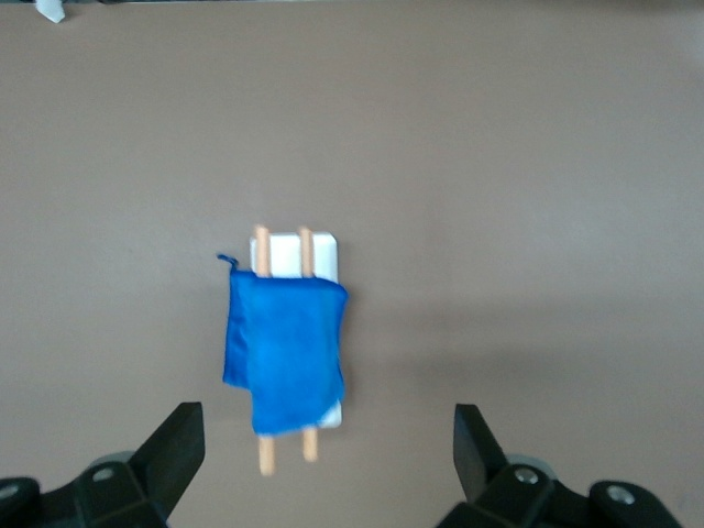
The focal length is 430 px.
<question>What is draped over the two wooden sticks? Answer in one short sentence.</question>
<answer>A blue cloth is draped over them.</answer>
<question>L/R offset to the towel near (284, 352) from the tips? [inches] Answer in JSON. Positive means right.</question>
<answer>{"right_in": -2.4}</answer>
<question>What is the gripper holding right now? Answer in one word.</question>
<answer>Nothing</answer>
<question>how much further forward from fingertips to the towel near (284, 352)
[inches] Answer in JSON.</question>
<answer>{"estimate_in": 10.3}</answer>
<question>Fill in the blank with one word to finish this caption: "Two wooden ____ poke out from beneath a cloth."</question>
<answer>sticks</answer>
